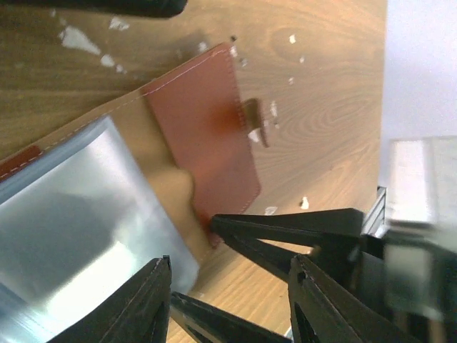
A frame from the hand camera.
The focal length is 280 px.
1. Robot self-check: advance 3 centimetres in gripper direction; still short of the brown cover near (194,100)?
yep
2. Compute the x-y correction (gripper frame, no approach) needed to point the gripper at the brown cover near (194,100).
1.8 centimetres left and 4.4 centimetres up
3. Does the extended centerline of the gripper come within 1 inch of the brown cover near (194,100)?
nope
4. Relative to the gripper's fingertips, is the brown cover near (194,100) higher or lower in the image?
higher
